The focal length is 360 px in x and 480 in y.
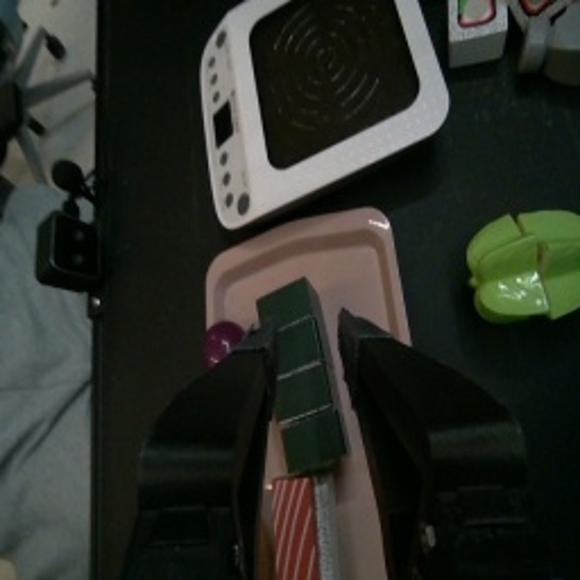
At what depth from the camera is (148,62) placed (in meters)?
0.40

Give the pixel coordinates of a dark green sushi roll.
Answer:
(295, 393)

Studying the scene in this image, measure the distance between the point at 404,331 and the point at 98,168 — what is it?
34.7 centimetres

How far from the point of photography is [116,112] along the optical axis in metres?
0.40

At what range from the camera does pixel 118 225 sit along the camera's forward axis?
358 mm

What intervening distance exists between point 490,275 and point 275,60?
0.22 m

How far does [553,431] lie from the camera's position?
0.660 feet

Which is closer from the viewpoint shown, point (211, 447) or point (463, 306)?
point (211, 447)

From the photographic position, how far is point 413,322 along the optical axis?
0.786ft

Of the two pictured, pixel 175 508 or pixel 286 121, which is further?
pixel 286 121

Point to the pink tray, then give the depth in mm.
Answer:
(363, 257), 261 mm

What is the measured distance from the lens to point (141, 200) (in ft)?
1.16

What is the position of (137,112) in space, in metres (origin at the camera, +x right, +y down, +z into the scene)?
(-0.169, -0.144, 0.386)

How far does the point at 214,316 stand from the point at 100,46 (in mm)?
334

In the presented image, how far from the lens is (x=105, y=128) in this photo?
15.77 inches

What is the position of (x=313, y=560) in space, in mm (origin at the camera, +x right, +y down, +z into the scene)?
(13, 118, 204)

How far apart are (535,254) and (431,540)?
0.541 feet

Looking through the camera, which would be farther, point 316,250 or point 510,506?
point 316,250

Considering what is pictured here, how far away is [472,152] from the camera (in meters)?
0.25
